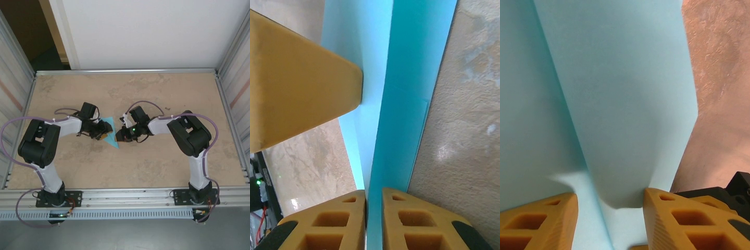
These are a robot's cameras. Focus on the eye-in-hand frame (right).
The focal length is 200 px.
**Quick check: fingertips to the paper at (623, 93), along the approach axis, how far? Report lengths in cm. Number only.**
0.7

**What left-right and up-down translation of the end effector aligns it with the paper at (623, 93), leaving depth alone? Report lengths in cm.**
0.6 to the right, 4.8 up

